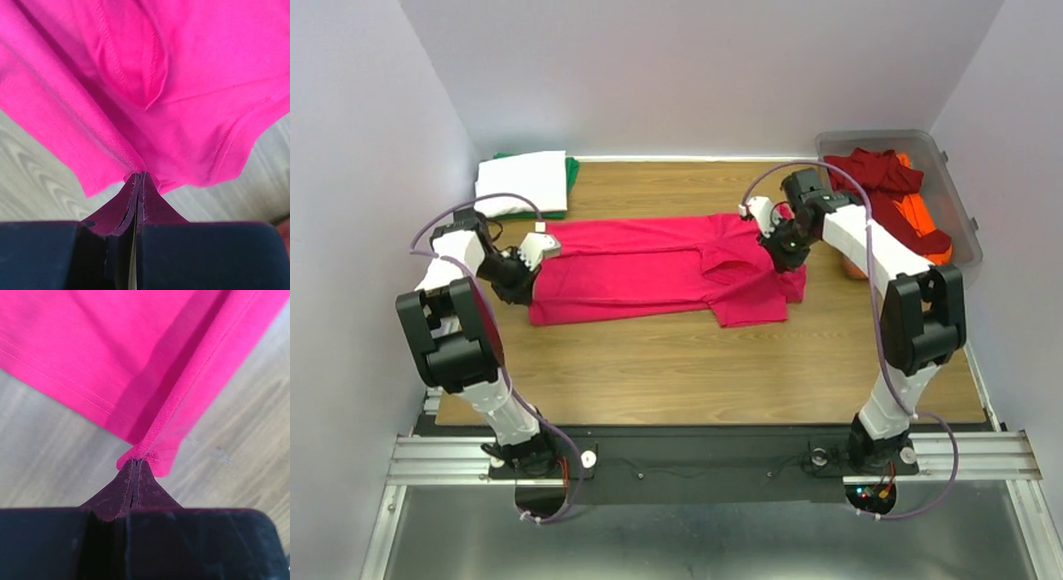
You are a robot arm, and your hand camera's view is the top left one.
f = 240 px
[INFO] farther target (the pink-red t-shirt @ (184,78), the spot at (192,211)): The spot at (192,211).
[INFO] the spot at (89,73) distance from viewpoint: 19.9 cm.
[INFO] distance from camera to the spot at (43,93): 20.3 cm.
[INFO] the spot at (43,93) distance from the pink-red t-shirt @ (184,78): 12.0 cm.
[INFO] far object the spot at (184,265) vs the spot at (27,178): The spot at (27,178).
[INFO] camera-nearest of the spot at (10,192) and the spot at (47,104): The spot at (47,104).
